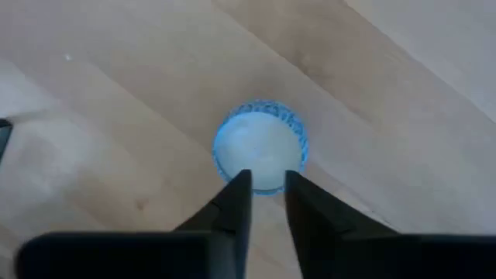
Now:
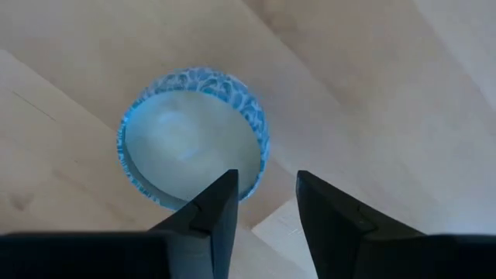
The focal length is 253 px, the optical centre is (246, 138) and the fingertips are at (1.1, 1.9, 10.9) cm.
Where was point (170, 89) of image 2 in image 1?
[243, 112]
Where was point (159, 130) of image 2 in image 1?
[236, 141]
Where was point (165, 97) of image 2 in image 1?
[240, 117]
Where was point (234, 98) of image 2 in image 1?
[281, 114]
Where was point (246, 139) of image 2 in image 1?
[290, 141]
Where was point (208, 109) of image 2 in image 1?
[266, 123]
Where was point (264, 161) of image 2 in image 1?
[304, 155]
